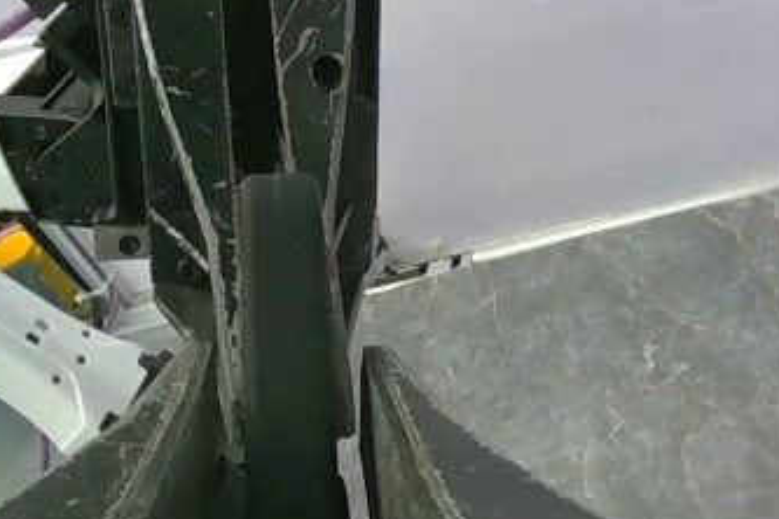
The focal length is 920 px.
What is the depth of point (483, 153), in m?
0.748
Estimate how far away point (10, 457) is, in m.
0.841
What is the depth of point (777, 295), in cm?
55.1
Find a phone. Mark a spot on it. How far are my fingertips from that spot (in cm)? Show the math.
Where the fingertips would meet: pixel (290, 366), depth ≈ 14.9 cm
Phone: pixel (295, 450), depth ≈ 11.6 cm
Ahead = object depth - fingertip depth = 11.6 - 14.9 = -3.3 cm
Right of the fingertips ≈ 0.1 cm
Down from the fingertips ≈ 0.6 cm
Straight-line distance = √(ahead² + right² + down²) = √((-3.3)² + 0.1² + 0.6²) = 3.4 cm
